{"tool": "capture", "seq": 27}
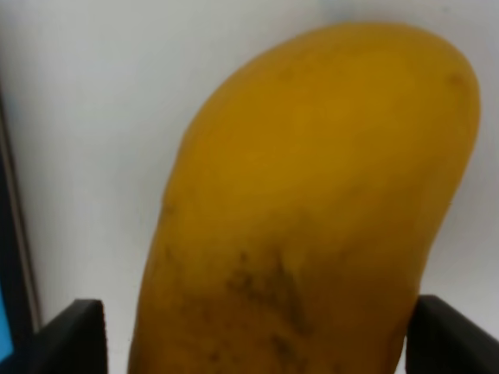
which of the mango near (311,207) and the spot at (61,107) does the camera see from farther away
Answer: spot at (61,107)
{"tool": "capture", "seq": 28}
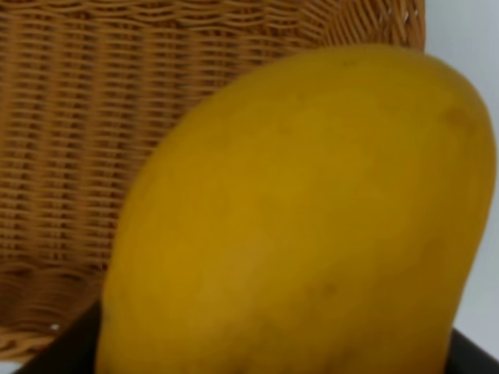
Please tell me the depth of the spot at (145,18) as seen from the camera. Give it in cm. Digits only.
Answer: 27.3
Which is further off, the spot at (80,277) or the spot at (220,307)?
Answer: spot at (80,277)
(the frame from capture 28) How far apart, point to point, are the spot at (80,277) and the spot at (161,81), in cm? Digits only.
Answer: 10.8
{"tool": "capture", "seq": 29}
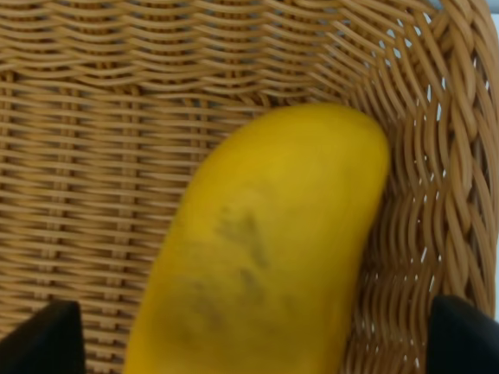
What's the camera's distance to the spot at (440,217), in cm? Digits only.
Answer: 14.9
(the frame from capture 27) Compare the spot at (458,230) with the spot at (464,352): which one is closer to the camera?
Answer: spot at (464,352)
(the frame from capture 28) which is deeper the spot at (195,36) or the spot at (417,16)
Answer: spot at (195,36)
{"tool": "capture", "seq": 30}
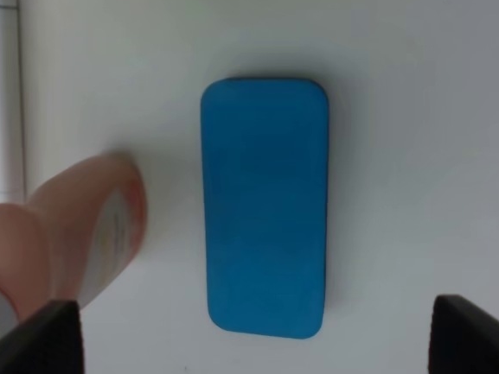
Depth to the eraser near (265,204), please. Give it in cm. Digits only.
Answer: 21.2
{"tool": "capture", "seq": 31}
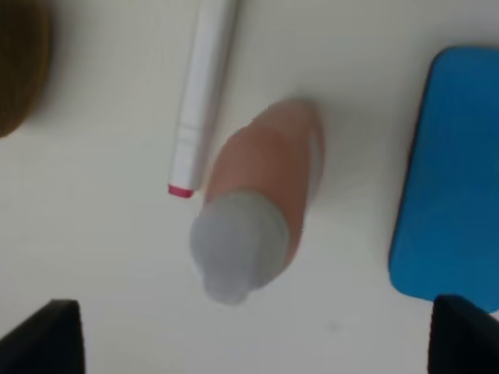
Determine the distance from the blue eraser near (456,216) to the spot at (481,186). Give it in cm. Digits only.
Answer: 1.6
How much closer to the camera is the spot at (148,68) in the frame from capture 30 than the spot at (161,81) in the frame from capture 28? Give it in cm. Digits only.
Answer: 5.0
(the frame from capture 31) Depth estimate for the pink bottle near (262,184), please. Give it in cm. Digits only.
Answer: 15.7
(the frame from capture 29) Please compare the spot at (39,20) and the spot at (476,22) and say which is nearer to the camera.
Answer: spot at (476,22)
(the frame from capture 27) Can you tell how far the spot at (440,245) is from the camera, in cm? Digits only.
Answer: 14.5
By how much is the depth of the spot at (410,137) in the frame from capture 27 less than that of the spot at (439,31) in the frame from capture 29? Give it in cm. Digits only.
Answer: 5.5
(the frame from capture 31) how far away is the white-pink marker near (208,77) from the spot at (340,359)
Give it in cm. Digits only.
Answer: 15.6
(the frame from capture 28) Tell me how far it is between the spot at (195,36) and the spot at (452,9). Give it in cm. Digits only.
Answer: 14.2
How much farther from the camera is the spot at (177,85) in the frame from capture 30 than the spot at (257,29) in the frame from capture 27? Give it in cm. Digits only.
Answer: 9.3
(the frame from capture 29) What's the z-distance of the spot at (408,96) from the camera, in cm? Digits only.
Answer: 16.5
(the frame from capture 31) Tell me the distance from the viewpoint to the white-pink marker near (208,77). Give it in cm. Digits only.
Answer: 23.6
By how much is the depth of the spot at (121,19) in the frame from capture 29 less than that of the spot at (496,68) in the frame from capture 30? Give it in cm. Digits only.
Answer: 2.6
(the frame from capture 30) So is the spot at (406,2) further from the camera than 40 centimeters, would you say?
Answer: no
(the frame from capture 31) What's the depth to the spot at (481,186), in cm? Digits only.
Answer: 21.7
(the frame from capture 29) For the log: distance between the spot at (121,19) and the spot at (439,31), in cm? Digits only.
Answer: 10.0
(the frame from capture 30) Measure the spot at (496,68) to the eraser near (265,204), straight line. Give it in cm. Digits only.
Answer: 10.2
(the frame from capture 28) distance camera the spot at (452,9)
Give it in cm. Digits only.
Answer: 29.1
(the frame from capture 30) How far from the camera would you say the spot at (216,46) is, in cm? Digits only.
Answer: 21.6
